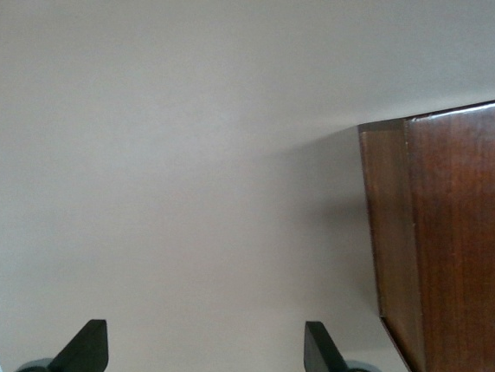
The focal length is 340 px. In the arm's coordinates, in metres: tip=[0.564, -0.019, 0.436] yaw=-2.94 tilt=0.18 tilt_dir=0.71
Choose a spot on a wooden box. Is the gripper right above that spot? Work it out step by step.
Wooden box: pixel (433, 165)
Going straight down, the gripper lands at: (261, 202)
Gap right in the picture ≈ 0.189 m
Gap up in the picture ≈ 0.073 m
Picture right, in the arm's axes = (cos(yaw), sin(yaw)) = (cos(-2.94), sin(-2.94)) = (-0.980, -0.200)
Picture up, in the arm's axes = (-sin(yaw), cos(yaw)) = (0.200, -0.980)
Move = gap right · picture right + gap up · picture up = 0.189 · (-0.980, -0.200) + 0.073 · (0.200, -0.980) = (-0.171, -0.109) m
Goal = tip + move = (0.564, -0.019) + (-0.171, -0.109) = (0.393, -0.128) m
Length of the move = √((-0.171)² + (-0.109)²) = 0.203 m
Lined up (within 0.02 m)? 0.203 ≥ 0.02, so no
